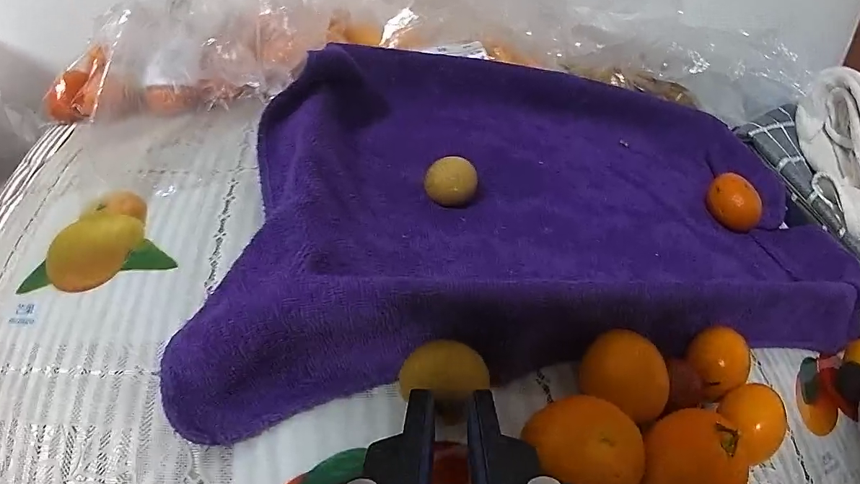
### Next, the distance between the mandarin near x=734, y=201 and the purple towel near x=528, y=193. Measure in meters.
roughly 0.144 m

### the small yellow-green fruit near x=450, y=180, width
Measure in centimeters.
I'd put it at 2.5 cm.

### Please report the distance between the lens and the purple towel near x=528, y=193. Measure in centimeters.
Depth: 22.9 cm.

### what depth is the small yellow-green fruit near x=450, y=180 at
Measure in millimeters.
It's 196 mm away.

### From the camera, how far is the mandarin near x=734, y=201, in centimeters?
It's 24.2 cm away.

